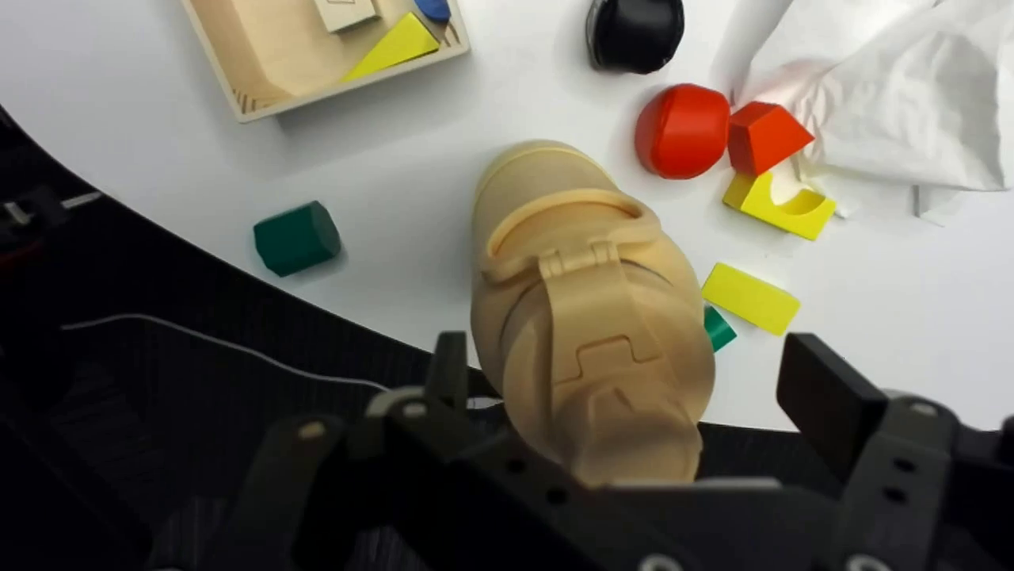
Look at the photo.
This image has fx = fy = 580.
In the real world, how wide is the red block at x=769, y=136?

~4.4 centimeters

